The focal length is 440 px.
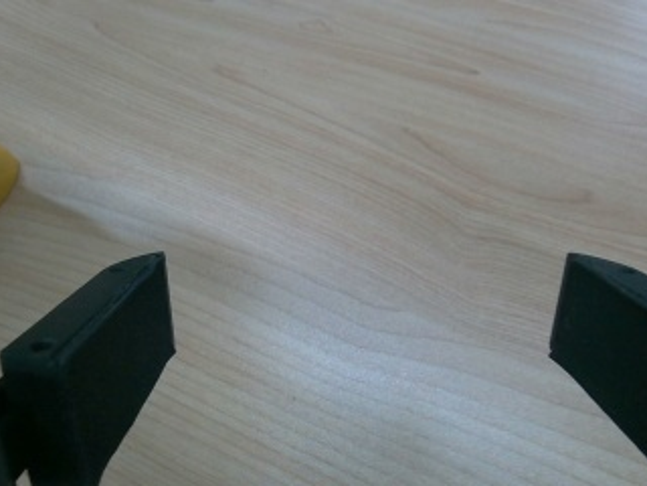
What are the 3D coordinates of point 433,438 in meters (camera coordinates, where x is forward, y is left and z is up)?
(0.168, -0.042, -0.075)

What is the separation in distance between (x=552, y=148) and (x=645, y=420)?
0.606 feet

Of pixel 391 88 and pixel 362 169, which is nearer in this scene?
pixel 362 169

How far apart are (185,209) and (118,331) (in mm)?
148

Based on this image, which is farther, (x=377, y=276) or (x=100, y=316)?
(x=377, y=276)

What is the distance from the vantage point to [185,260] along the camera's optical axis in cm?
20.2

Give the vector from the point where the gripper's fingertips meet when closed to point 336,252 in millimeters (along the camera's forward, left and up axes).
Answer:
(91, 3, 2)

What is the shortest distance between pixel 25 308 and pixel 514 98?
0.879 ft

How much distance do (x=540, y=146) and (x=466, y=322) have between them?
10.8 cm

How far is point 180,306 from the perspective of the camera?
0.19m

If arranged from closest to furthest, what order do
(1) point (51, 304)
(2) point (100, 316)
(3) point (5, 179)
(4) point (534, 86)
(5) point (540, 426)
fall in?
(2) point (100, 316) < (5) point (540, 426) < (1) point (51, 304) < (3) point (5, 179) < (4) point (534, 86)

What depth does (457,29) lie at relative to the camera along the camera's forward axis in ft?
0.89

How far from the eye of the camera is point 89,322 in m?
0.07

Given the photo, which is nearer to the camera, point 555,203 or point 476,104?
point 555,203

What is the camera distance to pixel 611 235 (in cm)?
20.5

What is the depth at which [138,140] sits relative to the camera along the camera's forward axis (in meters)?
0.23

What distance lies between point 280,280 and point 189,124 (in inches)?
4.15

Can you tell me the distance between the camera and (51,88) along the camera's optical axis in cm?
25.2

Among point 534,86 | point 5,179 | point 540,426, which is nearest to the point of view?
point 540,426

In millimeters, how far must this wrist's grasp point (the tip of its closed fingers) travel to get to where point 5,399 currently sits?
76

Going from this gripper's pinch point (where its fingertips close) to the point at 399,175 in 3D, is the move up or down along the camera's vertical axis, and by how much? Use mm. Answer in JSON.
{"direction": "up", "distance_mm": 41}

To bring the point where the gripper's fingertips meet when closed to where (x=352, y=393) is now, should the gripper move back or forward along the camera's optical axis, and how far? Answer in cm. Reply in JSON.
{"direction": "forward", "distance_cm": 6.3}

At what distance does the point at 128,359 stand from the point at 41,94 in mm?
240

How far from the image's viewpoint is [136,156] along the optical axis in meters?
0.23

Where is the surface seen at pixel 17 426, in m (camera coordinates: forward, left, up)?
(0.061, 0.043, -0.026)

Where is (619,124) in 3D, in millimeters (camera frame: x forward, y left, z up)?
(235, -160, 64)

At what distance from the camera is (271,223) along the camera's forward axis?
8.28 inches
